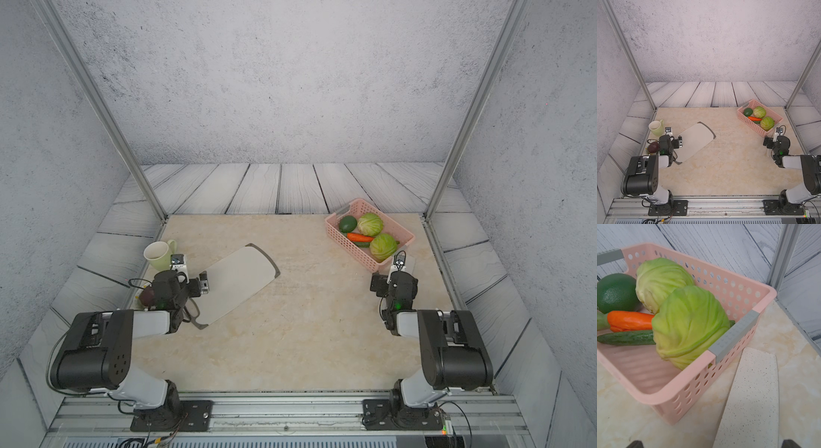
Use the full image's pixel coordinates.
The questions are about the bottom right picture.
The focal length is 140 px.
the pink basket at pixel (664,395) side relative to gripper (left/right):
Left
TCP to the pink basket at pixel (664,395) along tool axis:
1.3 centimeters
